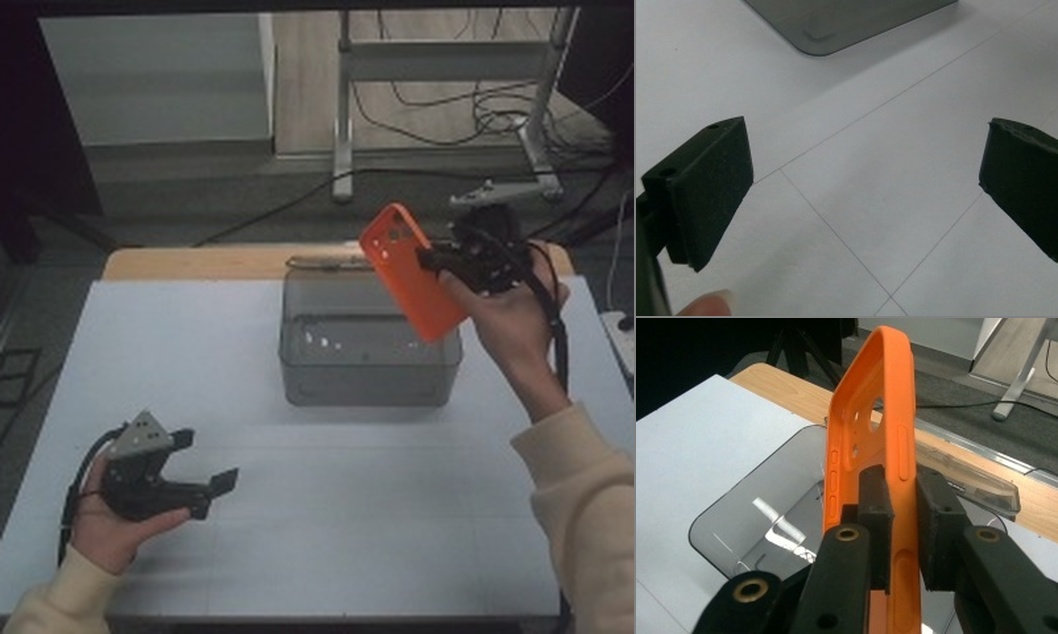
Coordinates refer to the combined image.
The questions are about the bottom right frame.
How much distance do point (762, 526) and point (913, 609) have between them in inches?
11.02

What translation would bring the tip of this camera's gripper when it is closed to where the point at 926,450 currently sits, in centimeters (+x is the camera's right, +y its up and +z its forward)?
(10.4, 4.8, 31.7)

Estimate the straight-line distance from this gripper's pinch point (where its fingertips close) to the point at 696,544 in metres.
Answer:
0.205

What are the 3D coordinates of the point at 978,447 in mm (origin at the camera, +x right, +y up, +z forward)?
(600, 129, 1261)

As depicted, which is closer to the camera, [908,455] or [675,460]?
[908,455]

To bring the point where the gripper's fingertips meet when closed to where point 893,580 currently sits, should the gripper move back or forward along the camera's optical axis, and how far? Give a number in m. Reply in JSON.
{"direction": "back", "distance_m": 0.026}

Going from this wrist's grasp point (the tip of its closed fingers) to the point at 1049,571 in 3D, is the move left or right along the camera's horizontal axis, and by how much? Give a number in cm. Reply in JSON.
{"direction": "right", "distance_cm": 20.3}

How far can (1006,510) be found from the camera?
0.244 metres

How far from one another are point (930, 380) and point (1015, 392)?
457 millimetres

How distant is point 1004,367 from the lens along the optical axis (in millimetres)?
1659

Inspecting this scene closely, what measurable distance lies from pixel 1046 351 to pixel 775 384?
1.891 metres

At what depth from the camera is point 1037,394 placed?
1.460 metres

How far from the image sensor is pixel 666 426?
1.592 feet

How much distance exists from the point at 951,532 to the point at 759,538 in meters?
0.307

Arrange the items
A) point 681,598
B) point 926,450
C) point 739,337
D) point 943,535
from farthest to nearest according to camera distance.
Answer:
point 739,337, point 926,450, point 681,598, point 943,535

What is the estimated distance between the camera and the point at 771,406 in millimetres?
502

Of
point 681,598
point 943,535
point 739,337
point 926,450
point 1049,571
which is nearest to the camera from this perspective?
point 943,535

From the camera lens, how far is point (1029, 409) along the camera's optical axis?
1396 millimetres

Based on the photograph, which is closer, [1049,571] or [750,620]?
[750,620]

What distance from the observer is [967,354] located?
5.267 feet

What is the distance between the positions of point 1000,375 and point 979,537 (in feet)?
6.165

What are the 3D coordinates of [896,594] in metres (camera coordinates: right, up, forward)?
(0.015, -0.035, 0.083)

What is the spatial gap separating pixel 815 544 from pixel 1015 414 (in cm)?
142.1

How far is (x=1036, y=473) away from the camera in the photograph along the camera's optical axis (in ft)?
3.794

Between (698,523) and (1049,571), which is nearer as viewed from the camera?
(698,523)

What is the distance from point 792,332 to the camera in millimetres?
1502

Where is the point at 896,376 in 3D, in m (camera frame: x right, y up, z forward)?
(0.020, 0.039, 0.111)
